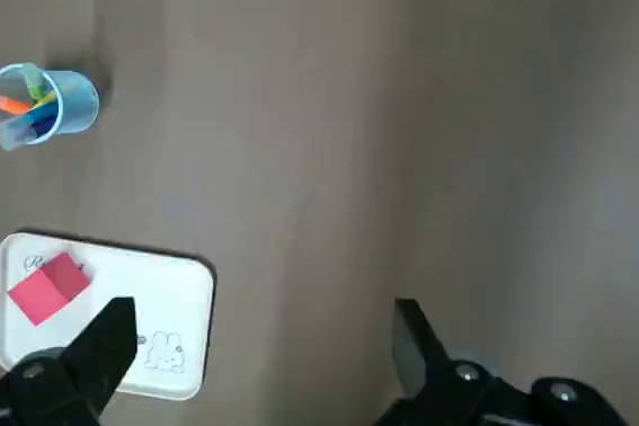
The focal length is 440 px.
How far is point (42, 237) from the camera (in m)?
0.61
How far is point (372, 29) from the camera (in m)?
0.55
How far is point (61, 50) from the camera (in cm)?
56.9
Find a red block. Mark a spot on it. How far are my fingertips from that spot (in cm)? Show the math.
Where the fingertips would meet: pixel (267, 305), depth ≈ 15.6 cm
Red block: pixel (59, 281), depth ≈ 56.7 cm
Forward = object depth - fingertip depth = 56.7 - 15.6 = 41.1 cm
Right of the fingertips ≈ -29.4 cm
Down from the fingertips ≈ 10.2 cm
Total distance = √(forward² + right² + down²) = √(41.1² + (-29.4)² + 10.2²) = 51.6 cm
